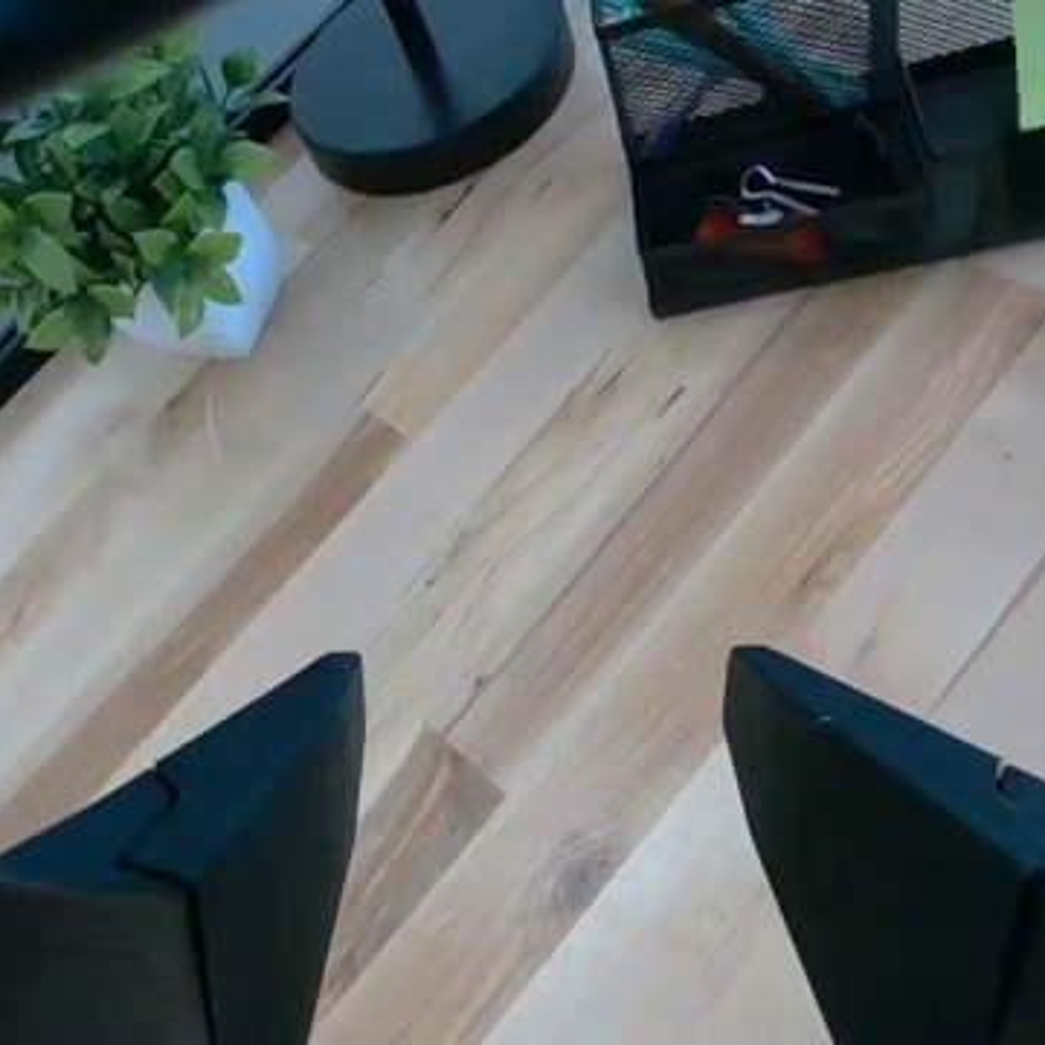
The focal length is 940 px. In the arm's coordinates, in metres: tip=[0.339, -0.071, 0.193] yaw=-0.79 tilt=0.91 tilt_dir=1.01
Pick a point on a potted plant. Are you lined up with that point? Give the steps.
Potted plant: pixel (111, 216)
Spot straight below the gripper: (696, 926)
Gap right in the image ≈ -0.182 m
Gap up in the image ≈ 0.248 m
Image right, in the arm's axes = (cos(yaw), sin(yaw)) = (cos(-0.79), sin(-0.79)) = (0.704, -0.710)
Image up, in the arm's axes = (-sin(yaw), cos(yaw)) = (0.710, 0.704)
Move = gap right × image right + gap up × image up = -0.182 × (0.704, -0.710) + 0.248 × (0.710, 0.704) = (0.048, 0.304) m
Target = tip + move = (0.339, -0.071) + (0.048, 0.304) = (0.387, 0.233) m
Length of the move = √(0.048² + 0.304²) = 0.308 m
Lined up (within 0.02 m)? 0.308 ≥ 0.02, so no
